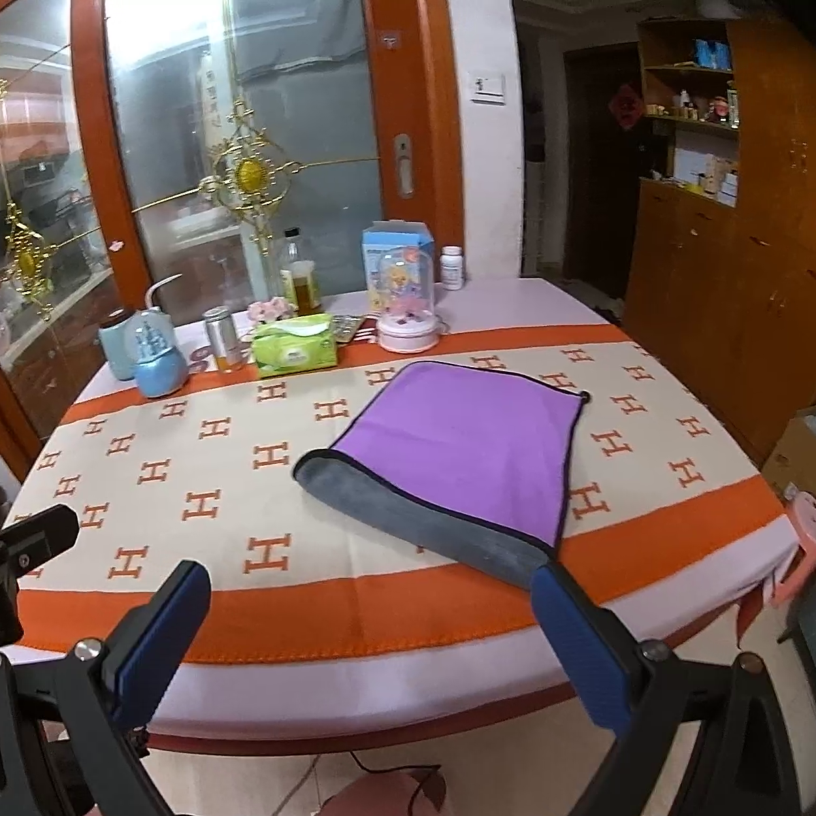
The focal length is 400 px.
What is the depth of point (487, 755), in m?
0.755
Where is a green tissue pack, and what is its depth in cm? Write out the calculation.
Location: (302, 343)
Edge pixels: (252, 352), (334, 338)
Size in the image = sqrt((334 - 252)**2 + (352 - 338)**2) = 83 px
True size ~ 13.6 cm
Distance from the camera = focal length * true size / size in the image = 400 * 13.6 / 83 = 65.5 cm
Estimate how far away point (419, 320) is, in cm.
66.2
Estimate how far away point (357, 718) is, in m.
0.271
